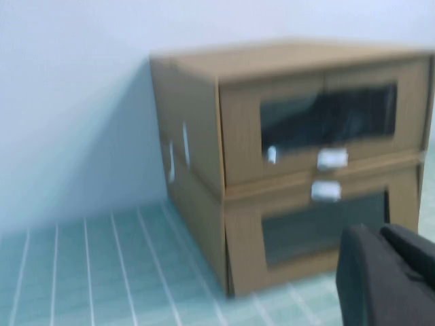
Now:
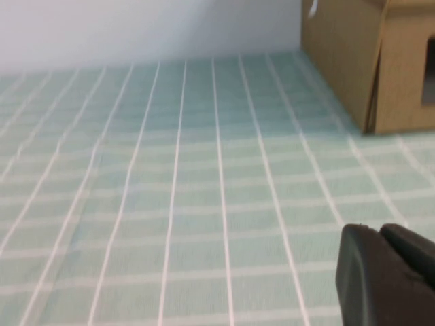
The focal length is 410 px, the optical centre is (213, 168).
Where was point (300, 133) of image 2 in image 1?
[172, 304]
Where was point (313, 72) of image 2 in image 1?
[181, 226]
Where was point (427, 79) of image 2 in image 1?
[267, 248]
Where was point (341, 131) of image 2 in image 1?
[208, 296]
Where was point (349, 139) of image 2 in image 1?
[215, 306]
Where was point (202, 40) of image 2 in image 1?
[73, 204]
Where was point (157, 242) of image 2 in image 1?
out of view
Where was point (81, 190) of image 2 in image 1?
out of view
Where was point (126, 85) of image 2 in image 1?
out of view
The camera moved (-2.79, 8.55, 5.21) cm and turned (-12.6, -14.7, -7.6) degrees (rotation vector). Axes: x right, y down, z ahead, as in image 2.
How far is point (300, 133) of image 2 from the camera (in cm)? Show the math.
Match in image 1: (172, 304)
Lens distortion: small
Without the rotation = (172, 304) rotated by (12.6, 14.7, 7.6) degrees = (266, 210)
Shift in y = 210 - 133 = 77 px
Pixels from centre = 210 - 168 = 42 px
Depth = (focal length * move down - pixels from centre * move ahead) / shift = (410 * 8.55 - 42 * 5.21) / 77 = (3505.5 - 218.82) / 77 = 3286.68 / 77 = 42.7 cm
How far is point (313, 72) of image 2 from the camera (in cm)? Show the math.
Match in image 1: (181, 226)
Lens distortion: small
Without the rotation = (181, 226) rotated by (12.6, 14.7, 7.6) degrees = (286, 138)
Shift in y = 138 - 72 = 66 px
Pixels from centre = 138 - 168 = -30 px
Depth = (focal length * move down - pixels from centre * move ahead) / shift = (410 * 8.55 - (-30) * 5.21) / 66 = (3505.5 - (-156.3)) / 66 = 3661.8 / 66 = 55.5 cm
